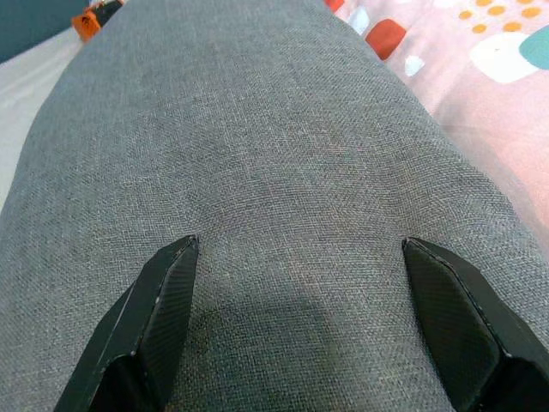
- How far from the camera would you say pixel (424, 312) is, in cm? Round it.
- About 9 cm
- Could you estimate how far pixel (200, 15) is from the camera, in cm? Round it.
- About 20 cm
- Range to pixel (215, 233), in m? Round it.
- About 0.12 m
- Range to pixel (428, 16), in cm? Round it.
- About 20 cm
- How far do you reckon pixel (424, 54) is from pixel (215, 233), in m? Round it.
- About 0.15 m
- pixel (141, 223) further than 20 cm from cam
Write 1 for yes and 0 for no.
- 0
